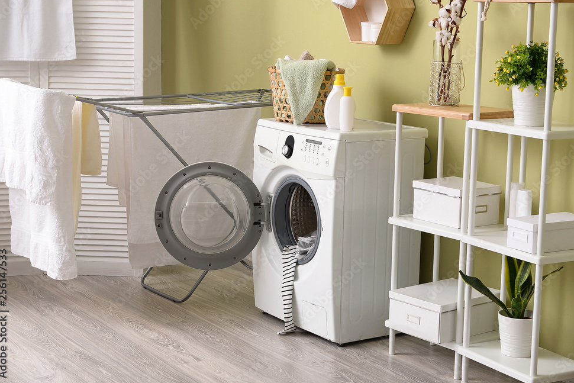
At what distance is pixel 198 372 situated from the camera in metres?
4.47

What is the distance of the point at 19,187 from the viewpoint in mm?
5145

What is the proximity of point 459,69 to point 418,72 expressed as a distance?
598 mm

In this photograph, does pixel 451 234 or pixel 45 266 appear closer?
pixel 451 234

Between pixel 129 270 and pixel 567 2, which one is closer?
pixel 567 2

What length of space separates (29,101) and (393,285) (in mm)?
1591

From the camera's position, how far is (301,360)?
15.3 feet

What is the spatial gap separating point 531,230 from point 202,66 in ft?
13.3

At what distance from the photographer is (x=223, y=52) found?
7.29m

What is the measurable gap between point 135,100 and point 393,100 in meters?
1.64

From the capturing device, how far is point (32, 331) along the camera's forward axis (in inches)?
202

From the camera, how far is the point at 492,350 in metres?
4.23

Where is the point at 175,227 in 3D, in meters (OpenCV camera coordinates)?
(-0.45, 0.14, 5.14)

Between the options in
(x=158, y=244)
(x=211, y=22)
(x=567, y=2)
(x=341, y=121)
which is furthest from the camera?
(x=211, y=22)

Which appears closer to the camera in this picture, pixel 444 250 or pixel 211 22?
pixel 444 250

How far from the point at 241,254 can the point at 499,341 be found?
1.28 metres

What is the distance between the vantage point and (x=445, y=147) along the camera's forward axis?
5.06m

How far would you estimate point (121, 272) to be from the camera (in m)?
6.61

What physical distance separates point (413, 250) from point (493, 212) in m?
0.72

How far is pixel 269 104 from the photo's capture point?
569 centimetres

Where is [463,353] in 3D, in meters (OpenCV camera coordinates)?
(0.59, 0.54, 4.24)

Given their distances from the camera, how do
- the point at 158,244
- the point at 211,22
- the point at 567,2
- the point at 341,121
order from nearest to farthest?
the point at 567,2 → the point at 341,121 → the point at 158,244 → the point at 211,22

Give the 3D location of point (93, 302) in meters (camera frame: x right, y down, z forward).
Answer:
(-0.89, 0.51, 5.81)
